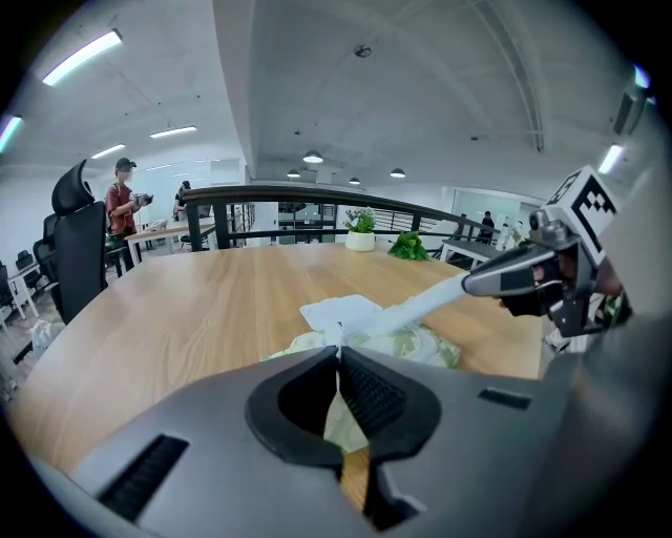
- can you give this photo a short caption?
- two grippers work at a round-edged wooden table in a bright, open office.
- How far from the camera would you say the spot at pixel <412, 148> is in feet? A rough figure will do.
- approx. 13 ft
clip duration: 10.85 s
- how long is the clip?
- the clip lasts 10.85 s.
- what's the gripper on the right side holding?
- a soft white strip that looks like a wipe
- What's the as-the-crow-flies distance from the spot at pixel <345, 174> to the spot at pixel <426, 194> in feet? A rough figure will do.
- approx. 11 ft
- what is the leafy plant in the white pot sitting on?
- the potted plant is on the wooden table, near its far edge.
